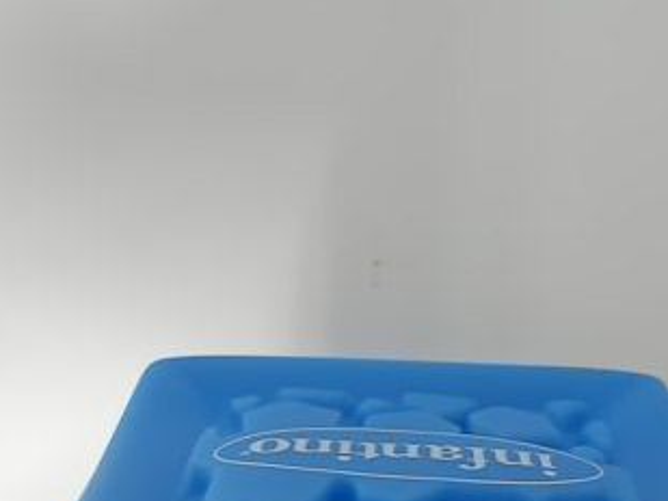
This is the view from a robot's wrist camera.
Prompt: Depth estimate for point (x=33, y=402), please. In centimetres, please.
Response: 15.3 cm

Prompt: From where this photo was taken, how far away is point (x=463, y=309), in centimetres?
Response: 14.5 cm

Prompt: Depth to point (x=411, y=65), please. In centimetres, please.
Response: 13.9 cm

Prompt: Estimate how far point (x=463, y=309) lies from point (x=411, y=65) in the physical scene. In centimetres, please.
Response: 3.3 cm

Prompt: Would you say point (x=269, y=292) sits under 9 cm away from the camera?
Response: Nope

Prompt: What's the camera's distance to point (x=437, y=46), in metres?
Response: 0.138 m

